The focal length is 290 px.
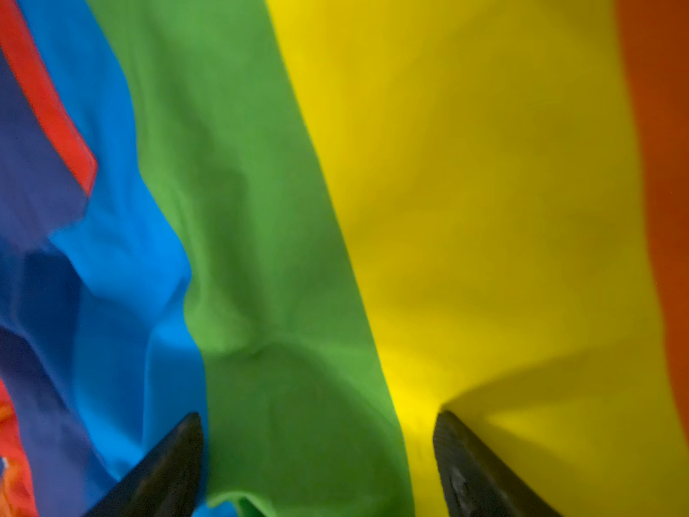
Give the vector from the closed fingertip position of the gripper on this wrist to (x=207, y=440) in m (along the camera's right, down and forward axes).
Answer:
(-0.038, 0.005, -0.002)

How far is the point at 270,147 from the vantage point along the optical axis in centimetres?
8.6

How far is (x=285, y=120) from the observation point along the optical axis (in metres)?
0.084

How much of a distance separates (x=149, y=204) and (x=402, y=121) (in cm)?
8.5

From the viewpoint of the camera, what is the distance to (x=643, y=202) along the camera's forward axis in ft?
0.224

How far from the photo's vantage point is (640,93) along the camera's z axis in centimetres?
6.3

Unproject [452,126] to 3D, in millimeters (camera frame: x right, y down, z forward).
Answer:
(27, -32, 76)

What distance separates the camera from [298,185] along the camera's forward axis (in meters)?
0.087

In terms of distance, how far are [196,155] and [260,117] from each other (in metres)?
0.023

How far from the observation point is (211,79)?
8.4cm

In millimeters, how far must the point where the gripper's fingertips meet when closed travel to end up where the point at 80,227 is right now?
112

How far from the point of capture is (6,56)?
9.5 cm

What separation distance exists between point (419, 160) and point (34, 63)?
134 mm

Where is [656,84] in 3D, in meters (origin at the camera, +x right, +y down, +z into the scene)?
(0.062, -0.033, 0.062)

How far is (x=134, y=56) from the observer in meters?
0.085

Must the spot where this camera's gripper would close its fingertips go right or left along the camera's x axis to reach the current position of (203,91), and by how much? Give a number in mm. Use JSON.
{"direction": "left", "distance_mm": 36}

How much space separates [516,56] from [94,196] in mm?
136

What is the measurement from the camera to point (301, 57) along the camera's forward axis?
0.079 m

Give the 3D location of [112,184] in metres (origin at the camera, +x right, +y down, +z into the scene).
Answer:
(-0.082, -0.025, 0.098)

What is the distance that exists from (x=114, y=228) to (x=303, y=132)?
0.253 ft

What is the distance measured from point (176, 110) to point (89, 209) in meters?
0.053

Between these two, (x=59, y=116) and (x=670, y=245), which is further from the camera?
(x=59, y=116)

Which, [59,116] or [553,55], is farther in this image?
[59,116]
